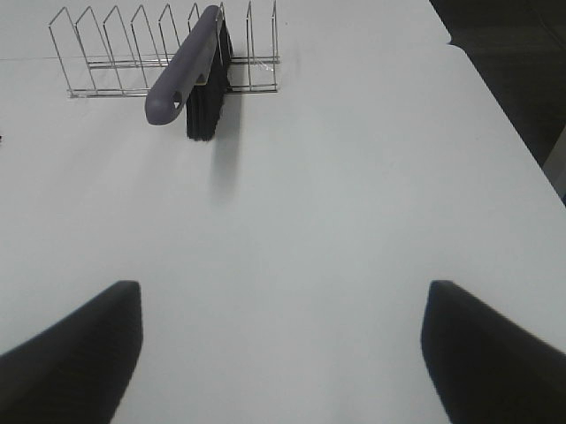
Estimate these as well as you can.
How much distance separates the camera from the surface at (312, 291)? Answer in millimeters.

403

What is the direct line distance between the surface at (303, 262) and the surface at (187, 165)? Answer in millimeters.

196

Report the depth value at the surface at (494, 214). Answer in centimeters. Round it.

46

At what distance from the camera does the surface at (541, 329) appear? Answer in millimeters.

373

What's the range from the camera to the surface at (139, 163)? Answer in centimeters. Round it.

53

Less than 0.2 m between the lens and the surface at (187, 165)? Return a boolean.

false

